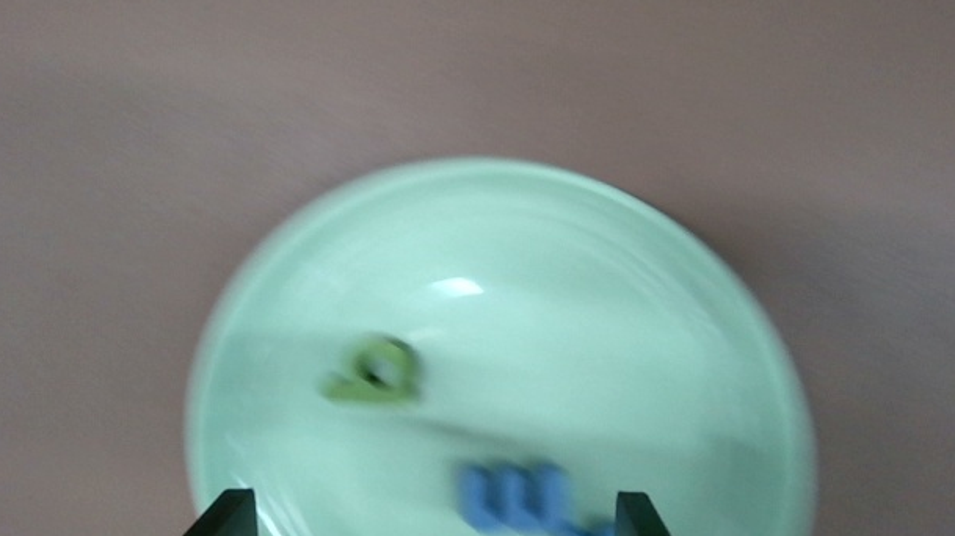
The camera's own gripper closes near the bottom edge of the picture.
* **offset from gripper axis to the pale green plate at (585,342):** 0.048 metres right, 0.042 metres up
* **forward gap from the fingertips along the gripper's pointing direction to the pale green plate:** 0.047 metres
